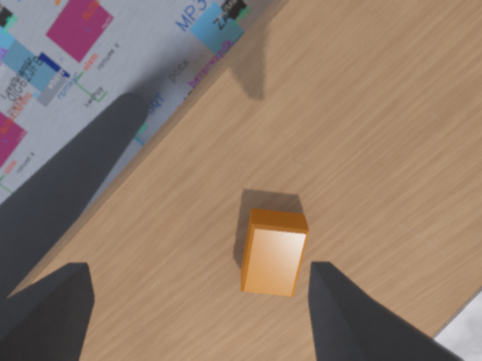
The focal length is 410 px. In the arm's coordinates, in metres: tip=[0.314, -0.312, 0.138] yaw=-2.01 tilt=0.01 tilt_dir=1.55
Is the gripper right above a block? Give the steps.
Block: pixel (273, 252)
Spot straight below the gripper: (213, 183)
Gap right in the picture ≈ 0.025 m
Gap up in the picture ≈ -0.023 m
Picture right, in the arm's axes = (cos(yaw), sin(yaw)) = (cos(-2.01), sin(-2.01)) = (-0.425, -0.905)
Picture up, in the arm's axes = (-sin(yaw), cos(yaw)) = (0.905, -0.425)
Move = gap right * picture right + gap up * picture up = 0.025 * (-0.425, -0.905) + (-0.023) * (0.905, -0.425) = (-0.031, -0.013) m
New position = tip + move = (0.314, -0.312) + (-0.031, -0.013) = (0.283, -0.325) m
Distance to move = sqrt((-0.031)^2 + (-0.013)^2) = 0.034 m
Lined up (within 0.02 m)? 0.034 >= 0.02, so no
